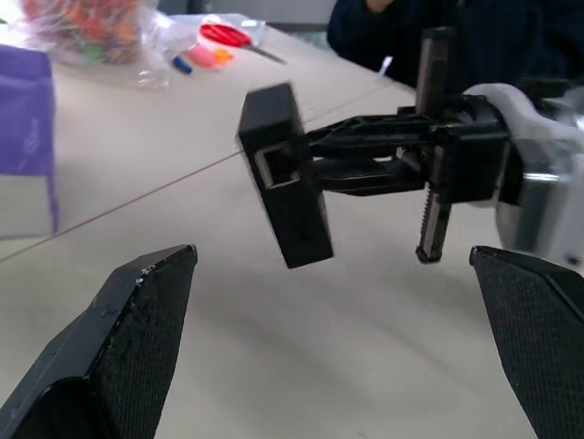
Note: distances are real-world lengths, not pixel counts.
point column 162, row 201 → point column 379, row 128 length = 174 mm.
shallower of point column 511, row 279 and point column 2, row 226 = Point column 511, row 279.
distance from camera to point column 581, row 298 = 67 mm.
proximity winner point column 91, row 66 vs point column 162, row 201 = Point column 162, row 201.
measured distance point column 91, row 66 to point column 581, row 298 = 445 mm.
sensor-to-point column 566, row 363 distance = 66 mm.
point column 379, row 128 camera range = 174 mm.
